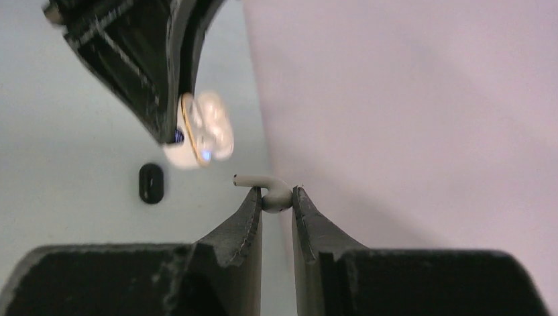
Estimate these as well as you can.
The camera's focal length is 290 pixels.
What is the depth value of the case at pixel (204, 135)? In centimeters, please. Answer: approx. 20.9 cm
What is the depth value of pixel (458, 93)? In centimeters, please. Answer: approx. 52.9 cm
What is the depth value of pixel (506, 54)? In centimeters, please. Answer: approx. 48.9 cm
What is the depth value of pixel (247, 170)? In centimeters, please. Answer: approx. 67.3 cm
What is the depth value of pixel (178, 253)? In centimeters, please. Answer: approx. 3.3 cm
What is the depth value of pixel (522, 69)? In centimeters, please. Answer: approx. 47.9 cm
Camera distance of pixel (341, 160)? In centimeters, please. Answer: approx. 65.5 cm
